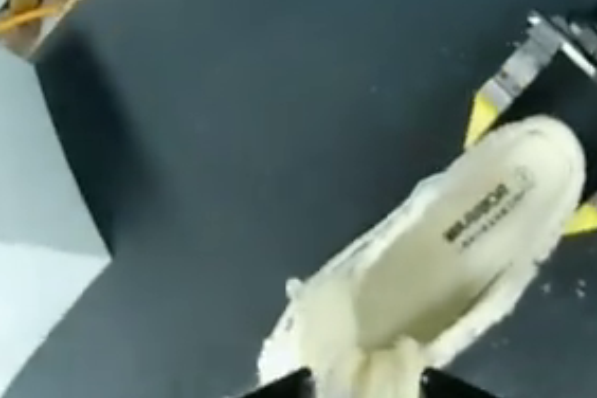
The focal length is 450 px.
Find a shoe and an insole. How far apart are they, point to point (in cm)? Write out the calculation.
Shoe: pixel (449, 261), depth ~ 27.9 cm
Insole: pixel (492, 214), depth ~ 28.0 cm
Offset across the image ~ 4.1 cm
Depth offset = 28.0 - 27.9 = 0.1 cm
Distance = sqrt(offset across the image**2 + depth offset**2) = sqrt(4.1**2 + 0.1**2) = 4.1 cm
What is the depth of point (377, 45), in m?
0.339
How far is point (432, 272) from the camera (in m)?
0.278
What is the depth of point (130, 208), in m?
0.348
